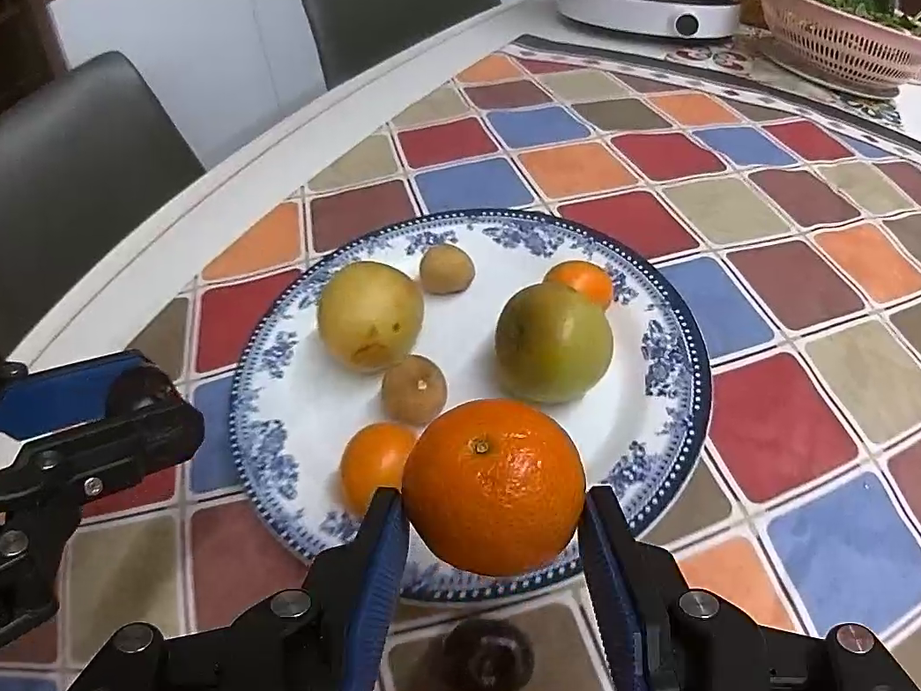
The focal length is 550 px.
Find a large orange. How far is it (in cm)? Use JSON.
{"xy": [494, 486], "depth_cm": 10.2}
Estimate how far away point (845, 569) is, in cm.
17.2
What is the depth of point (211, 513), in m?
0.208
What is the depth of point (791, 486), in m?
0.199
